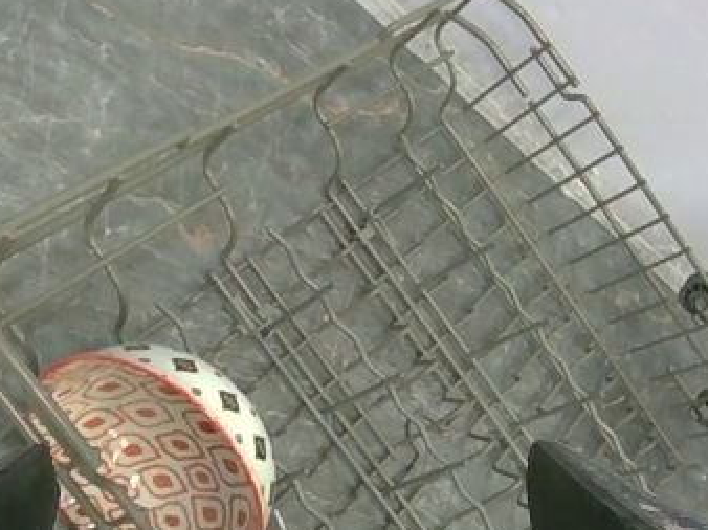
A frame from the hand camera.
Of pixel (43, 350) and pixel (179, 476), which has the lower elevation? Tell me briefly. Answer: It's pixel (43, 350).
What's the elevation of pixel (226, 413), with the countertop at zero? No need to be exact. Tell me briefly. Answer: It's 11 centimetres up.
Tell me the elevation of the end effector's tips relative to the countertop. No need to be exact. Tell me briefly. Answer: The drop is 26 centimetres.
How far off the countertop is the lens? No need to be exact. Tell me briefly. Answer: It's 38 centimetres up.
